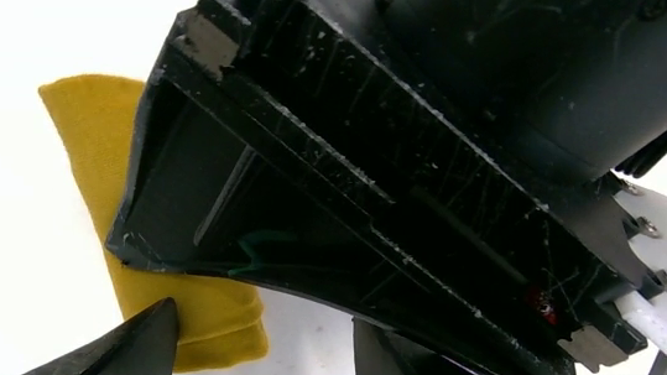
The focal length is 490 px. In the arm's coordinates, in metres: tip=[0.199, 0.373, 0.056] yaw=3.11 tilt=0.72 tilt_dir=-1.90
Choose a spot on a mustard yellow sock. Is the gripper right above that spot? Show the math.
Mustard yellow sock: at (90, 107)
Going straight down, the gripper lands at: (260, 308)
Error right in the picture ≈ -0.047 m
Error up in the picture ≈ 0.061 m
Picture right, in the arm's axes = (cos(yaw), sin(yaw)) = (cos(3.11), sin(3.11)) = (-1.000, 0.032)
Picture up, in the arm's axes = (-sin(yaw), cos(yaw)) = (-0.032, -1.000)
Move = error right · picture right + error up · picture up = -0.047 · (-1.000, 0.032) + 0.061 · (-0.032, -1.000) = (0.045, -0.063) m
New position = tip + move = (0.199, 0.373) + (0.045, -0.063) = (0.244, 0.310) m
Length of the move = √(0.045² + (-0.063)²) = 0.077 m
Lined up (within 0.02 m)? 0.077 ≥ 0.02, so no
